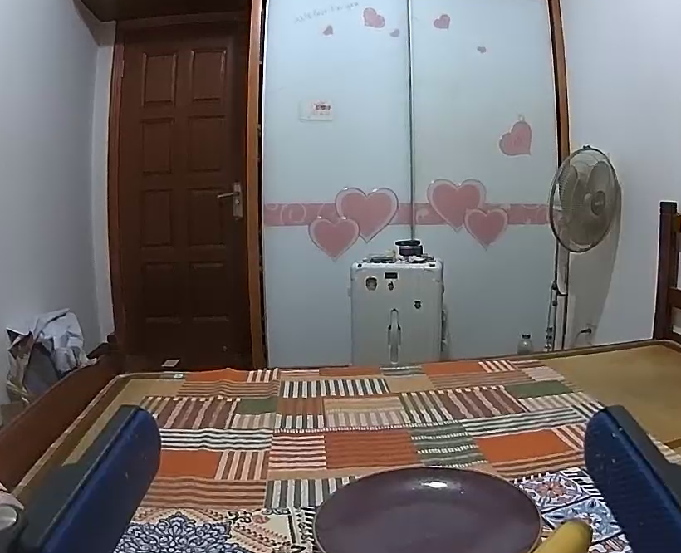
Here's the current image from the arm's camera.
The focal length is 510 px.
* **the purple plate at pixel (427, 524) distance from the spot at (370, 46):** 7.4 feet.
* **distance from camera to the spot at (30, 363):** 5.6 feet.
* **sensor-to-spot at (214, 95) distance:** 9.1 feet.
* **the purple plate at pixel (427, 524) camera range:** 1.4 feet.
* **closest to lens, the spot at (578, 192) or the spot at (370, 46):** The spot at (578, 192).
